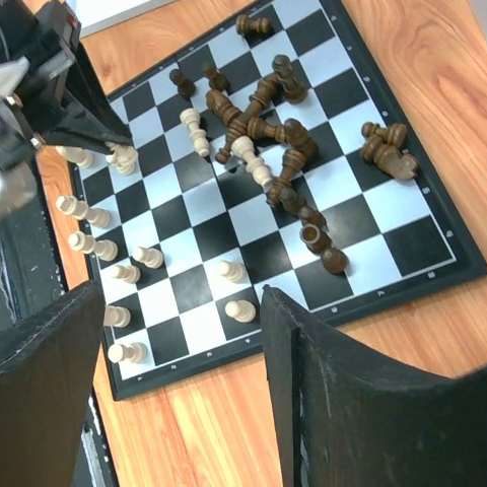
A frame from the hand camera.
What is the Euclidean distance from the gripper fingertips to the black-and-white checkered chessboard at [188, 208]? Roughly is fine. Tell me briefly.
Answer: Around 21cm, I'd say.
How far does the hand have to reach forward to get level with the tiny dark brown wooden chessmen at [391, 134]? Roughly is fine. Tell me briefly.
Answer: 16cm.
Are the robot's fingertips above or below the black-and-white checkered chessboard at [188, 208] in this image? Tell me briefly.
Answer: The robot's fingertips appear below the black-and-white checkered chessboard at [188, 208] in the image.
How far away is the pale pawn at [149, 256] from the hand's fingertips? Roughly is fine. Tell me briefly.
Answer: Approximately 20cm.
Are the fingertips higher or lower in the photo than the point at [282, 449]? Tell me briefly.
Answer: The fingertips are higher in the photo.
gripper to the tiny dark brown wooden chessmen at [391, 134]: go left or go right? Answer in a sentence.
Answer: It's right for the tiny dark brown wooden chessmen at [391, 134].
